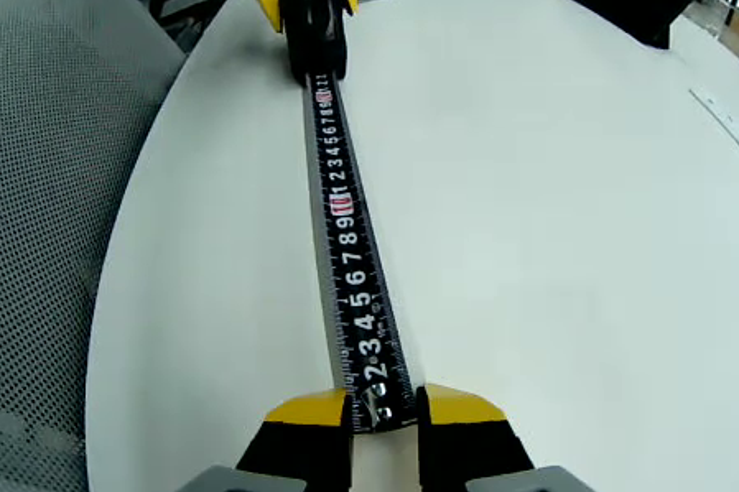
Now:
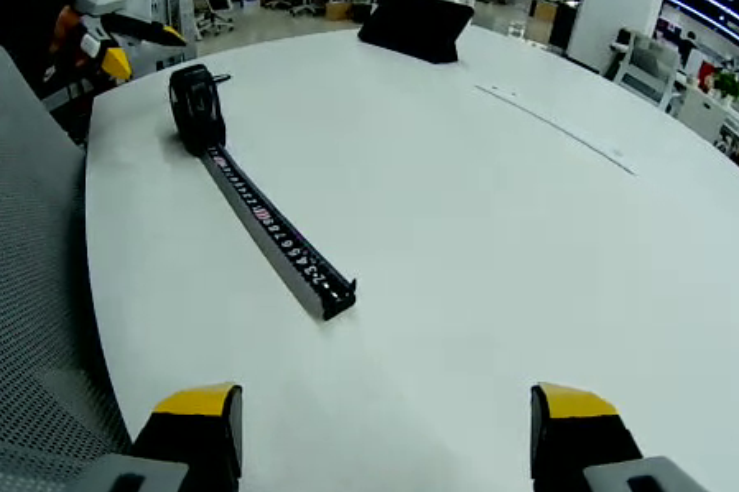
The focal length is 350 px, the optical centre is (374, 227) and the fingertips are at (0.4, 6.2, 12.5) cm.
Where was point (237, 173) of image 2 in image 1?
[338, 123]
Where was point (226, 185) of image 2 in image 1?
[316, 137]
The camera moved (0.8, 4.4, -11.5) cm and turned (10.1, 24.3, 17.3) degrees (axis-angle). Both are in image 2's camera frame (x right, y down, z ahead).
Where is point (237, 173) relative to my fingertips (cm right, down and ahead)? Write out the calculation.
In image 1: (338, 123)
Lens distortion: too large to triangulate
Estimated depth ≈ 30.0 cm
Right of the camera ≈ -12.5 cm
Down from the camera ≈ -4.9 cm
Offset = (right, down, depth) − fingertips = (-12.5, -4.9, 30.0) − (0.4, 6.2, 12.5) = (-12.9, -11.1, 17.5) cm
Between the fingers? no
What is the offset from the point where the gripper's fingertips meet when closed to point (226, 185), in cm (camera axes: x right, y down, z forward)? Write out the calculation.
In image 1: (316, 137)
Lens distortion: too large to triangulate
Estimated depth ≈ 29.1 cm
Right of the camera ≈ -13.2 cm
Down from the camera ≈ -3.8 cm
Offset = (right, down, depth) − fingertips = (-13.2, -3.8, 29.1) − (0.4, 6.2, 12.5) = (-13.6, -10.0, 16.6) cm
Between the fingers? no
